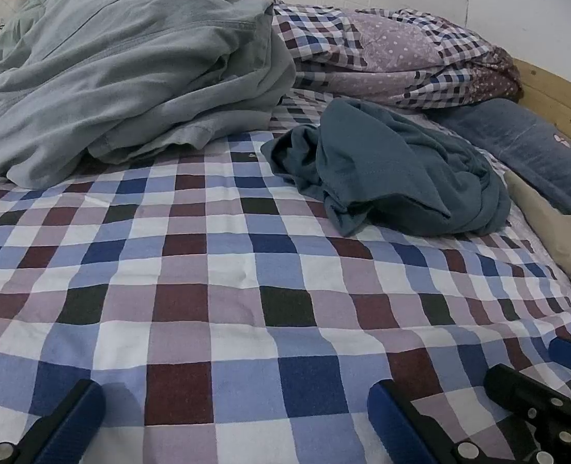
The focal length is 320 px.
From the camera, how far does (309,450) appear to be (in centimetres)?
8.7

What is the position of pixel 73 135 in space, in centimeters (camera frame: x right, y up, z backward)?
(-18.0, 9.6, -22.9)

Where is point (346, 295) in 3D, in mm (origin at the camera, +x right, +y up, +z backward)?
(33, -32, -164)

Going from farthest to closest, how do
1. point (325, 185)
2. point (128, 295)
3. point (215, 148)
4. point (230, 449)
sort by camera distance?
point (215, 148) > point (325, 185) > point (128, 295) > point (230, 449)

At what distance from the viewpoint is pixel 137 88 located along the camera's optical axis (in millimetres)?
250

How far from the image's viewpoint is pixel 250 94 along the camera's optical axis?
34.6 centimetres

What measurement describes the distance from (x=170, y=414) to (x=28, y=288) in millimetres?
117

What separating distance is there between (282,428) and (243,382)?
2.2 centimetres

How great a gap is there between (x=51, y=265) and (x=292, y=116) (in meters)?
0.393

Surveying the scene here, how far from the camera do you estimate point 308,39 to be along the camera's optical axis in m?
0.626

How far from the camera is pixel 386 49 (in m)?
0.696

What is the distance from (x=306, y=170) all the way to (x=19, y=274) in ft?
0.714

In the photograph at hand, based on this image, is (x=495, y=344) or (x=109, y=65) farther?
(x=109, y=65)

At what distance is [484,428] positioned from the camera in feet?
0.340

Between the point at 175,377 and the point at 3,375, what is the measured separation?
0.076 metres

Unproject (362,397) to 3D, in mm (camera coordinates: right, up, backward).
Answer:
(32, -61, -108)

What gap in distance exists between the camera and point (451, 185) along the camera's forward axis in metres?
0.263

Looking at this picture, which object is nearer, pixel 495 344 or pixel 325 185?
pixel 495 344

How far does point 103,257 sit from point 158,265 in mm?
38

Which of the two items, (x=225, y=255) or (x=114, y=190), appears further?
(x=114, y=190)

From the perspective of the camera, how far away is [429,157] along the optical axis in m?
0.254

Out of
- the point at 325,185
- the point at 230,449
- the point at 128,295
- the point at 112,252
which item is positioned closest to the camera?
the point at 230,449

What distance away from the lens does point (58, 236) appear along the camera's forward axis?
17.9 centimetres
